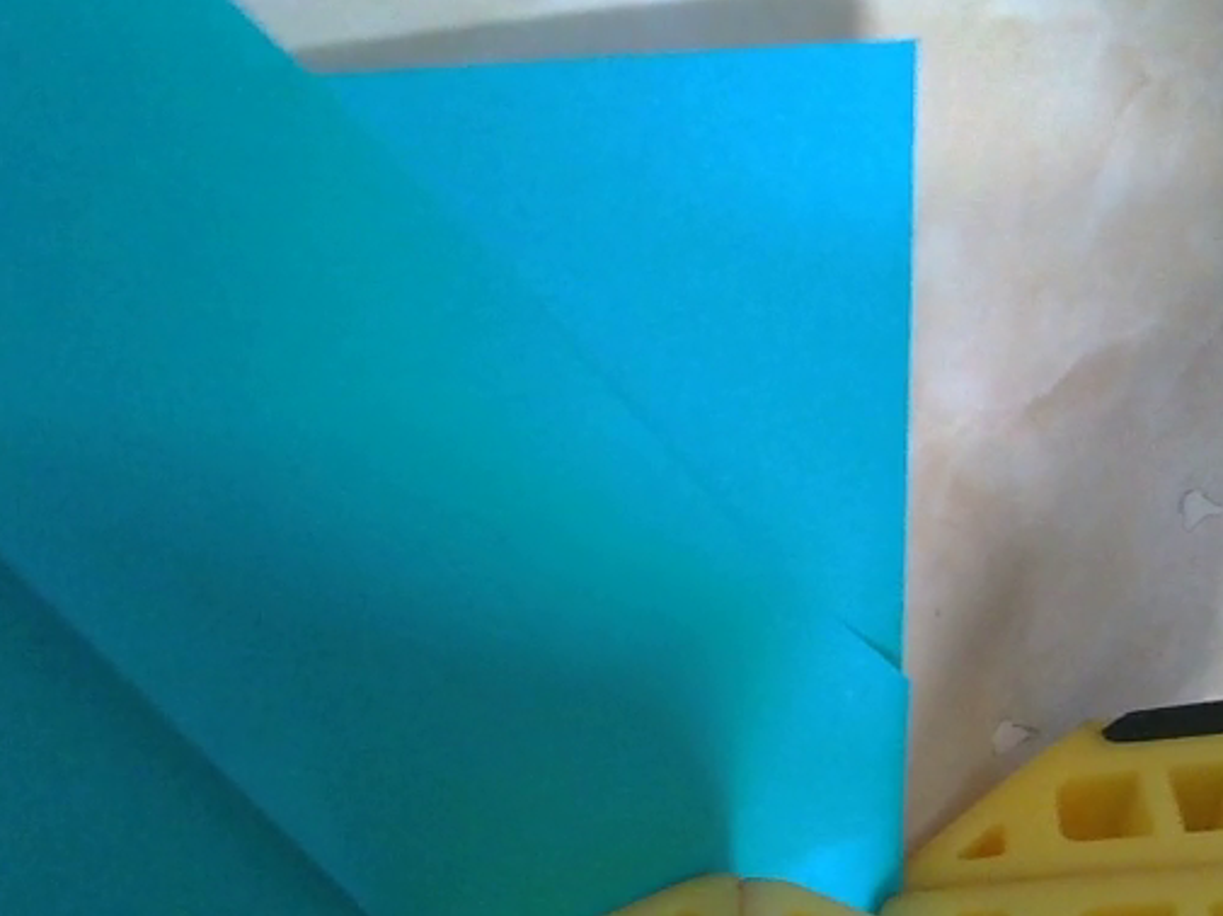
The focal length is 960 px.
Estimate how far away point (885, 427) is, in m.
0.086
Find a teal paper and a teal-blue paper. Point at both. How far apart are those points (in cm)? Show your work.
Teal paper: at (703, 209), depth ≈ 6.6 cm
Teal-blue paper: at (299, 456), depth ≈ 5.3 cm
Gap in the image plane ≈ 2.9 cm
Depth gap = 6.6 - 5.3 = 1.3 cm
Straight-line distance = √(gap in the image plane² + depth gap²) = √(2.9² + 1.3²) = 3.2 cm
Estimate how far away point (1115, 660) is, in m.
0.144
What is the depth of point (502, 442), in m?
0.061
